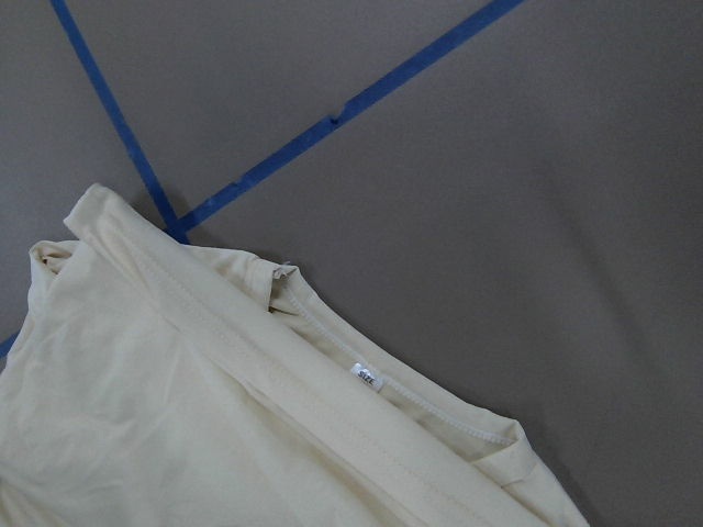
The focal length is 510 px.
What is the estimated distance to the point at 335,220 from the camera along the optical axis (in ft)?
0.987

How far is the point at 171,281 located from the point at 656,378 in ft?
0.889

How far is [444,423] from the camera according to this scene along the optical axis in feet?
0.927

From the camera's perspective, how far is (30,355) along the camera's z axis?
0.347 meters

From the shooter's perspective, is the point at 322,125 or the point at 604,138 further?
the point at 322,125

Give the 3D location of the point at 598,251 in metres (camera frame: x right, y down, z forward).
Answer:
(0.126, -0.005, 0.261)

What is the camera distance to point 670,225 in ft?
0.824

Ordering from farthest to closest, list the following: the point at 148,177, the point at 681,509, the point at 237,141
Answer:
the point at 148,177 → the point at 237,141 → the point at 681,509

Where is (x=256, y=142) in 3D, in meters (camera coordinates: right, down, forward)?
(-0.060, -0.074, 0.314)

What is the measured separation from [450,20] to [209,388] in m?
0.255

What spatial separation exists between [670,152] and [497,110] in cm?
8.7

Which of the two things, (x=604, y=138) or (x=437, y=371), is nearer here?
(x=604, y=138)

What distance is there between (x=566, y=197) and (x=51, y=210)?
34.4 cm

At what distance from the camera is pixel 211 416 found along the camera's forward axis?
1.022 ft

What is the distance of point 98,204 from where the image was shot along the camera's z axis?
12.89 inches

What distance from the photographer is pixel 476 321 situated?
28.0cm

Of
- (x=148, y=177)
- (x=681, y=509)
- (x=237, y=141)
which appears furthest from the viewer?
(x=148, y=177)

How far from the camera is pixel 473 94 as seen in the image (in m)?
0.276

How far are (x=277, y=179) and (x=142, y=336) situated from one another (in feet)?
0.433

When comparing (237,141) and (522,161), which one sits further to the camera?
(237,141)

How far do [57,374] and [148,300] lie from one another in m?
0.093

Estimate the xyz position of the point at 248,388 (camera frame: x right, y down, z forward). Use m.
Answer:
(-0.061, 0.074, 0.299)

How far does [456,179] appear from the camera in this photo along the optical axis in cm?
28.0
